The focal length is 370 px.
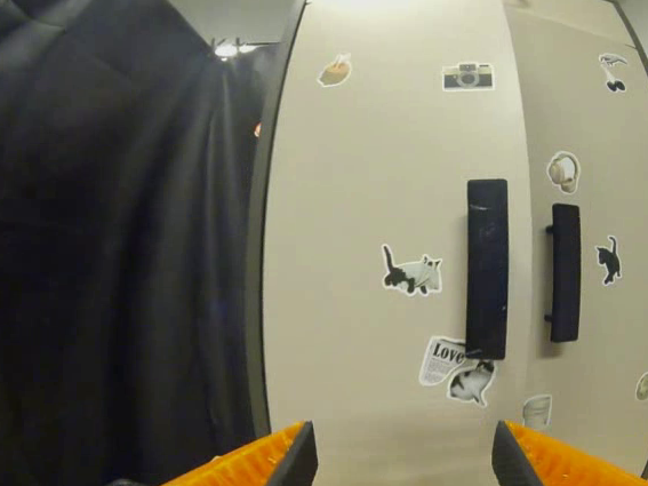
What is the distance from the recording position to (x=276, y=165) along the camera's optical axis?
371 mm

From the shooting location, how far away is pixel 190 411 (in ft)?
2.154

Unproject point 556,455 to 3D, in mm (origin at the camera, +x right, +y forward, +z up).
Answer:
(78, 89, -87)

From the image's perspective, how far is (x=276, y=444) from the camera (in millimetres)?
126

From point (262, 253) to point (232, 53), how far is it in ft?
2.675

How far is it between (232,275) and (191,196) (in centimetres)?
26.5

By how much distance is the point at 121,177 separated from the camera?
1.736 ft

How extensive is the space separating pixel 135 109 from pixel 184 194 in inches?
9.68

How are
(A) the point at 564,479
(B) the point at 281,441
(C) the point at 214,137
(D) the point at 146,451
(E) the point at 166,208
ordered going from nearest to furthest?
(A) the point at 564,479 < (B) the point at 281,441 < (D) the point at 146,451 < (E) the point at 166,208 < (C) the point at 214,137

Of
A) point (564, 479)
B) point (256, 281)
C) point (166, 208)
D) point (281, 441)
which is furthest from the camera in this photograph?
point (166, 208)

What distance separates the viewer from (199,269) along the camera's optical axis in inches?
30.85

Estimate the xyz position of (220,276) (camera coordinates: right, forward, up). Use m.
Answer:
(-0.257, 0.866, -0.087)

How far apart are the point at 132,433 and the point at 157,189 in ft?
1.589

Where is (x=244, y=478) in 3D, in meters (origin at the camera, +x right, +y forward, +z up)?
(-0.032, 0.097, -0.087)

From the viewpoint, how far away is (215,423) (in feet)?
2.445

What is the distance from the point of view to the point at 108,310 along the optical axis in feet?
1.595

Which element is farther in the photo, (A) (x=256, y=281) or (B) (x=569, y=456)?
(A) (x=256, y=281)

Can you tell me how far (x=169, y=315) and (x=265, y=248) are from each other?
1.356ft

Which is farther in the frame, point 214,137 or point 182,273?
point 214,137

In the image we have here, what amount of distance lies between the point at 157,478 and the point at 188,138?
75.7 cm

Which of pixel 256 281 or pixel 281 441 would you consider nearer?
pixel 281 441

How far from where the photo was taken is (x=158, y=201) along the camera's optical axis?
2.096 feet

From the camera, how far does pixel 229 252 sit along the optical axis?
2.993 ft
